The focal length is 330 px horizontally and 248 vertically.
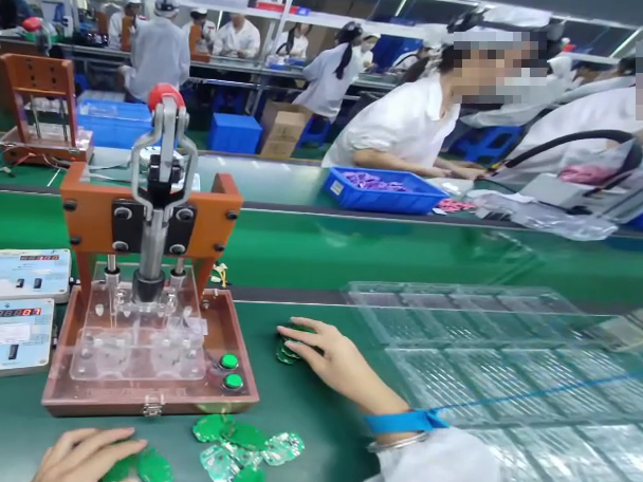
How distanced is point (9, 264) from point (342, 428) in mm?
497

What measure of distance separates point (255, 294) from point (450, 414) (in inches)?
12.54

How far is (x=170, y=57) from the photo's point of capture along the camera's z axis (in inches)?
103.21

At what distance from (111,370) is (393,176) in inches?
39.69

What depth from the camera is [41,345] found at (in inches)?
10.29

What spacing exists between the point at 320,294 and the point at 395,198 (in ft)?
1.56

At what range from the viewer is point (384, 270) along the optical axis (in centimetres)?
194.9

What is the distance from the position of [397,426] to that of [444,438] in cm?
3.5

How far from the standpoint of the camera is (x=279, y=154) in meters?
3.57

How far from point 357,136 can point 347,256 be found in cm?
80.0

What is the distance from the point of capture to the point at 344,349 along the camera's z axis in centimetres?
39.2

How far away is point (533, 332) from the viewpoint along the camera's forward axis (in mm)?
686

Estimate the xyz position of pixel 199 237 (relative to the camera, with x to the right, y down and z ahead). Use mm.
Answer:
(-87, -6, 239)

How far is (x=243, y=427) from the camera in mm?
309

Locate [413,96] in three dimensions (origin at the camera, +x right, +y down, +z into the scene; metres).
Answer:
(0.234, -0.570, 1.282)

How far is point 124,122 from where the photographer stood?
5.476 feet

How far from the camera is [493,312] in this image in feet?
2.29

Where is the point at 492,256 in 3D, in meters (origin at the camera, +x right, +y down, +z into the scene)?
(0.541, 0.088, 1.500)
